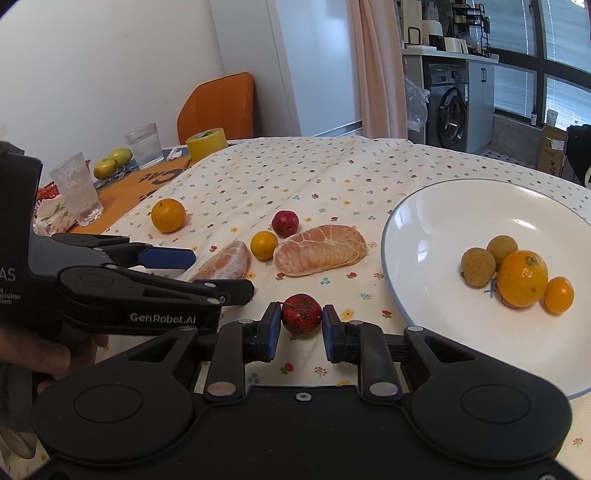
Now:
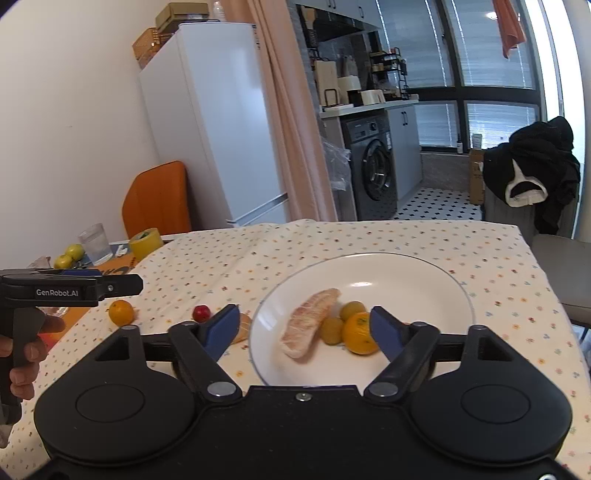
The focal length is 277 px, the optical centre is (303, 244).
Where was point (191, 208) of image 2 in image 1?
[255, 123]
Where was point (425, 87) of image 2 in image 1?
[506, 50]
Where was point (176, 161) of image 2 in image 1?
[245, 73]
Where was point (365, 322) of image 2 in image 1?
[534, 262]
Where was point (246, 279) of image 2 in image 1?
[342, 189]
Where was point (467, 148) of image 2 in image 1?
[541, 122]
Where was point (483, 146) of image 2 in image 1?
[557, 124]
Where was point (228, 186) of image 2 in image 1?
[301, 103]
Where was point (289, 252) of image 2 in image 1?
[394, 168]
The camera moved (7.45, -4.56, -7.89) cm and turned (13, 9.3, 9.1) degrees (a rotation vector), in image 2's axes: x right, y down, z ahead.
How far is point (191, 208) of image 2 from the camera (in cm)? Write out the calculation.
Match in image 1: (255, 123)
Lens distortion: too large to triangulate
Depth by eye ≈ 122.6 cm
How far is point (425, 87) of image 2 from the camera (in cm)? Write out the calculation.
Match in image 1: (506, 50)
Lens distortion: too large to triangulate
Depth by eye ≈ 217.5 cm
